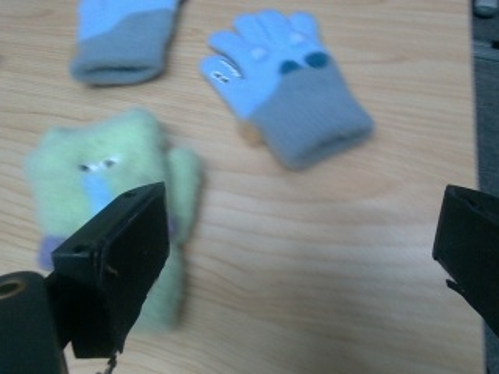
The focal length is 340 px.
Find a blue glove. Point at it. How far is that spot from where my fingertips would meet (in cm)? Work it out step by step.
Where the fingertips would meet: pixel (294, 212), depth ≈ 11.2 cm
Blue glove: pixel (289, 74), depth ≈ 20.1 cm
Ahead = object depth - fingertip depth = 20.1 - 11.2 = 8.9 cm
Right of the fingertips ≈ 0.4 cm
Down from the fingertips ≈ -7.6 cm
Distance = √(ahead² + right² + down²) = √(8.9² + 0.4² + (-7.6)²) = 11.7 cm
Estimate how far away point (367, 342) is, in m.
0.14
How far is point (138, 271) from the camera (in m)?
0.08
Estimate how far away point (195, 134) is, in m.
0.20
